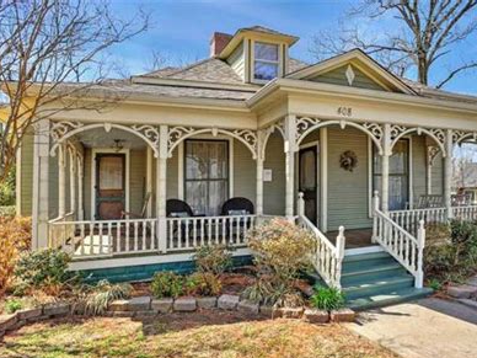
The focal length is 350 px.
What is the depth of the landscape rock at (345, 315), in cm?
492.2
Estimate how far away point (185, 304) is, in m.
5.270
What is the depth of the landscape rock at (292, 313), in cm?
500.8
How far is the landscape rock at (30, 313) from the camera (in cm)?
481.6
